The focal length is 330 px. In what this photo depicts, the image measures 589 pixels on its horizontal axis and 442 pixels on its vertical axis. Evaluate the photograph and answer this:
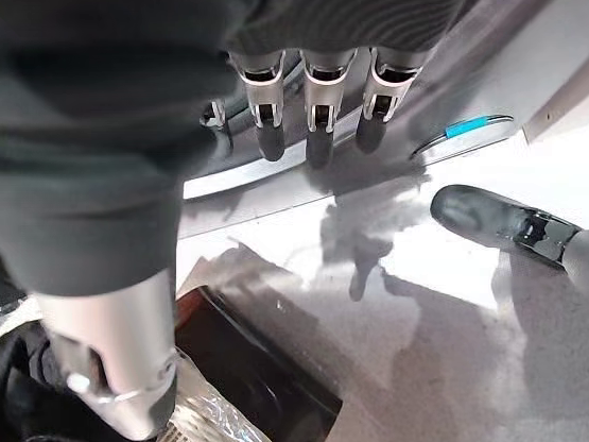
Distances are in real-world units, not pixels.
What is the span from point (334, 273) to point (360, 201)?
13.3 centimetres

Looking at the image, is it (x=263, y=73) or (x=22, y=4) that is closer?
(x=22, y=4)

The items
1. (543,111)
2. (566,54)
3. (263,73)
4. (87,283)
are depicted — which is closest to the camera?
(87,283)

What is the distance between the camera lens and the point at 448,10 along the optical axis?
0.08 meters

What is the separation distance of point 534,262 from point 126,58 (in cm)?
58.1

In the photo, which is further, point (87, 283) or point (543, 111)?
point (543, 111)

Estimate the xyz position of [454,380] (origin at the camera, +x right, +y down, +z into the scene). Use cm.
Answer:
(23.6, 23.6, 49.6)

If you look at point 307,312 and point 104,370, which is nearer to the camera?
point 104,370

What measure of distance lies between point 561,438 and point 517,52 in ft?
1.62

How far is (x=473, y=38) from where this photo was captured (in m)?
0.23

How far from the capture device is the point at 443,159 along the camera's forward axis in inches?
19.80

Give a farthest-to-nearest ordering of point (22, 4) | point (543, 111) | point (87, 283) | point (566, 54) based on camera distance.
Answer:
point (543, 111) → point (566, 54) → point (87, 283) → point (22, 4)

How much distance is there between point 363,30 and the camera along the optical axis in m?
0.08

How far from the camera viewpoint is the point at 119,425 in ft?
0.33

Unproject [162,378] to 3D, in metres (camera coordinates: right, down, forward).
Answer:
(-0.039, 0.046, 0.094)

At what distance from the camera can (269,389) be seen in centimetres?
52.4

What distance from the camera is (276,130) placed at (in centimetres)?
16.7

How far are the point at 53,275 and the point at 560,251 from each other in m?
0.54

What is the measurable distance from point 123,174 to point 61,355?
5.4cm

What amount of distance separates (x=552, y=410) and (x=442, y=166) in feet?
1.22

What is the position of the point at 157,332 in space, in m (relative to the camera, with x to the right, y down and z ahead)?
(-0.035, 0.028, 0.082)

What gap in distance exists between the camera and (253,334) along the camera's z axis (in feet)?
1.89

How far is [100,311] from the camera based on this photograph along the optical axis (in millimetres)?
69
